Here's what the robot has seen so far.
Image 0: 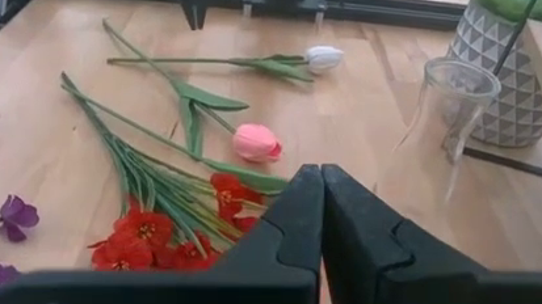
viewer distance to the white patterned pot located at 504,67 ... 38.8 centimetres
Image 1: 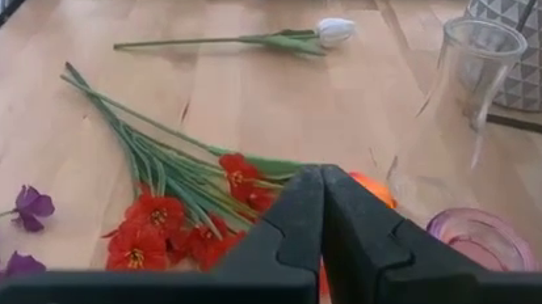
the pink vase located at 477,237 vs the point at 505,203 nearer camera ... the pink vase located at 477,237
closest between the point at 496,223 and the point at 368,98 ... the point at 496,223
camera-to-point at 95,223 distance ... 30.2 centimetres
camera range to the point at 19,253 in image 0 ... 29.2 centimetres
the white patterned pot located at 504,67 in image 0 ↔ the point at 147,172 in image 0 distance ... 33.5 centimetres
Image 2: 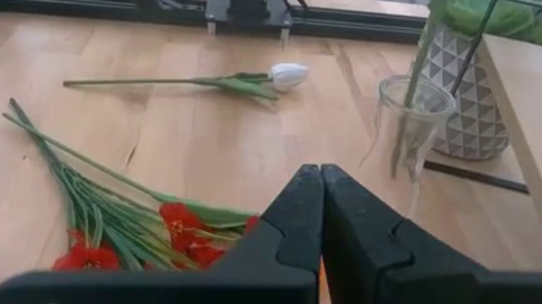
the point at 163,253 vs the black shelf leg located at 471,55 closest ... the point at 163,253
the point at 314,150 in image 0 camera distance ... 40.4 centimetres
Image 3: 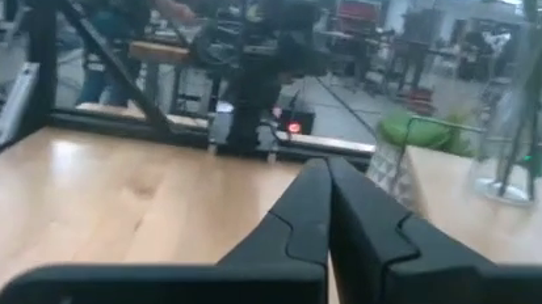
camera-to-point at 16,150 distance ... 62.6 centimetres
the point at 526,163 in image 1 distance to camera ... 36.7 centimetres
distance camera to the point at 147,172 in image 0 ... 33.8 centimetres
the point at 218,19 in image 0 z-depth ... 57.9 centimetres
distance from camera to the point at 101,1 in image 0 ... 57.8 centimetres
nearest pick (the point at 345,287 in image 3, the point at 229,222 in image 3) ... the point at 345,287 in image 3
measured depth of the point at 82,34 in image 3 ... 68.9 centimetres
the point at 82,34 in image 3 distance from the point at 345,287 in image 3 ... 72.4 centimetres
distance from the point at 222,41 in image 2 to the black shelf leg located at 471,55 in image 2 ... 33.6 centimetres
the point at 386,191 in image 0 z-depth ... 35.2 centimetres
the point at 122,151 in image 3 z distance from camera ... 68.8 centimetres
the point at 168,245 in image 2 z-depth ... 29.7 centimetres
